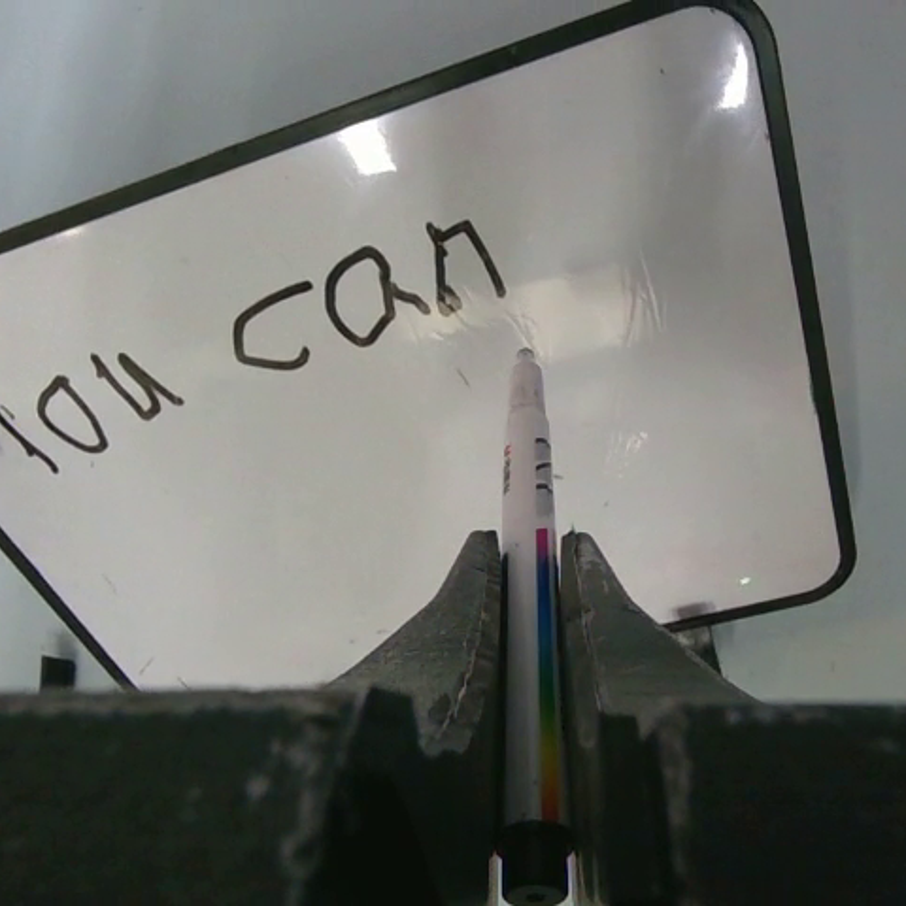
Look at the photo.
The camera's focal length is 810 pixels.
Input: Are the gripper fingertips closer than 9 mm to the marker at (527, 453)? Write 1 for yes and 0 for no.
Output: 0
